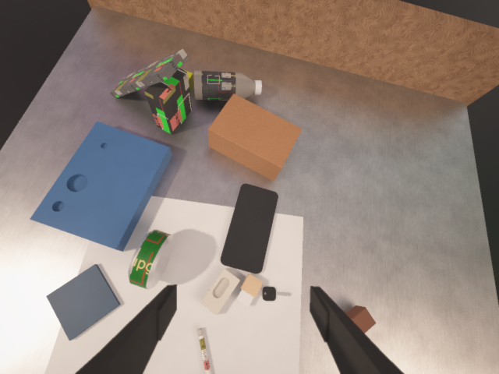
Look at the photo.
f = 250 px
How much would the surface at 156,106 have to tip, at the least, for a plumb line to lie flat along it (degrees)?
0°

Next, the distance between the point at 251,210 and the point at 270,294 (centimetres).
15.0 centimeters

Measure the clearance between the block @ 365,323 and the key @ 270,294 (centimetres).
9.7 centimeters

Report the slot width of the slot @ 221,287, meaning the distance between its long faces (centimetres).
1.6 centimeters

